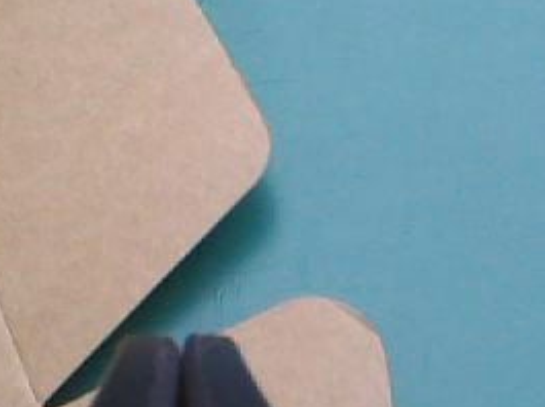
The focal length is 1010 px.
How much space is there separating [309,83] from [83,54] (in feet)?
0.26

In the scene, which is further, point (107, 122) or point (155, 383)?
point (107, 122)

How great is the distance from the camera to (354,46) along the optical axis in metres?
0.35

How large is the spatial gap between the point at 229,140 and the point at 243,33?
4.4 centimetres

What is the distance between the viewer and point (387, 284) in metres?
0.32

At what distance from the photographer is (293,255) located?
32.2 cm

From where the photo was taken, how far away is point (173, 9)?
359 millimetres

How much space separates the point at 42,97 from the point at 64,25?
0.03m

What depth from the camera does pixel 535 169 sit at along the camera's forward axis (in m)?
0.33

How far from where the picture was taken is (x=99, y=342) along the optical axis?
309 millimetres

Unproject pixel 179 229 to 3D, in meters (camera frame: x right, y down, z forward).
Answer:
(-0.029, 0.008, 0.323)

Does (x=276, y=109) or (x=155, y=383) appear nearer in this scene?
(x=155, y=383)

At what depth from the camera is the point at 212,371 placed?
0.354 ft

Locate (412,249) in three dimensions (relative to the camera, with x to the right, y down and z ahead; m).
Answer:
(0.043, 0.014, 0.322)

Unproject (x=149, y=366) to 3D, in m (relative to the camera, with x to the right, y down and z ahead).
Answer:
(-0.013, 0.017, 0.108)

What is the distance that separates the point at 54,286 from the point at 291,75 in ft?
0.35

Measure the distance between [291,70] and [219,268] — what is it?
7.6 cm

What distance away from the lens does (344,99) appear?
0.34 meters

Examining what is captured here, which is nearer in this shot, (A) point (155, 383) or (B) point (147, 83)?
(A) point (155, 383)

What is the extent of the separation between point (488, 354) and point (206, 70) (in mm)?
129

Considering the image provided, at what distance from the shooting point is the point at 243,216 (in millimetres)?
328
